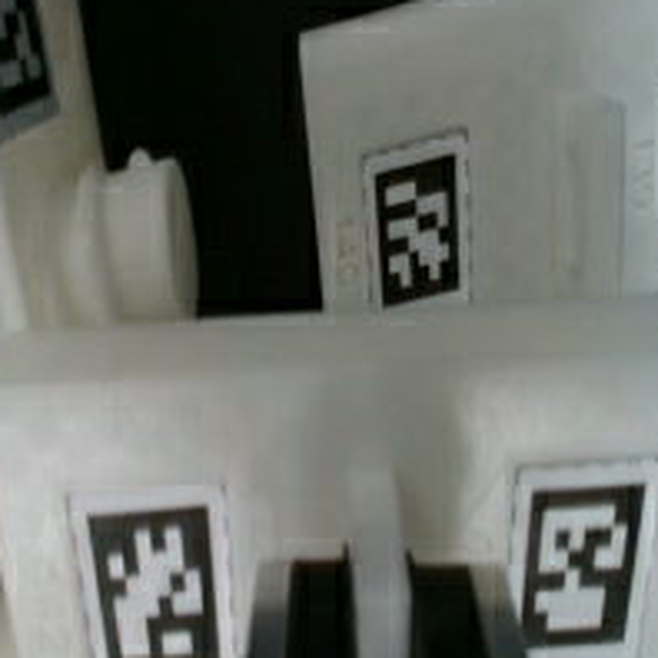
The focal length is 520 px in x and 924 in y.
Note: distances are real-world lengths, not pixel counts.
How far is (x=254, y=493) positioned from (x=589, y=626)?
0.056 metres

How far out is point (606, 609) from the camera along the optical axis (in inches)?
3.33

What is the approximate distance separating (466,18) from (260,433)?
7.8 centimetres

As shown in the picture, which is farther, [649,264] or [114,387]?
[649,264]

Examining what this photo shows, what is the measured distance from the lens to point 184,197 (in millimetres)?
110

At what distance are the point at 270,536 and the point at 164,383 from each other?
0.81 inches

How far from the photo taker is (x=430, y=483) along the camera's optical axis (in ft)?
0.259

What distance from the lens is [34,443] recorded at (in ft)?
0.252

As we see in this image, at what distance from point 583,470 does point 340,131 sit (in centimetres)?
6.9

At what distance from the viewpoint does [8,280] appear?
0.093 meters

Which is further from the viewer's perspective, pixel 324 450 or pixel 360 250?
pixel 360 250

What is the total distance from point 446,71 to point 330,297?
0.135 feet

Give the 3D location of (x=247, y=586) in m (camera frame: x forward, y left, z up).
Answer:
(0.083, 0.013, -0.023)

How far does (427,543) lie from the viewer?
0.267 feet

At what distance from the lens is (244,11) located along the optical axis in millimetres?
128

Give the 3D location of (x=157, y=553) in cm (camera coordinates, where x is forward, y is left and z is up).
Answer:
(8.1, 2.6, -1.9)

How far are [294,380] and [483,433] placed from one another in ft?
0.092

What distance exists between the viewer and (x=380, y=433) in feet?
0.252

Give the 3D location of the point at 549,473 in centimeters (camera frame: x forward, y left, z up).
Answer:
(7.9, -3.3, -1.2)

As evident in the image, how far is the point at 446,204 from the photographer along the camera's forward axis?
0.127 metres
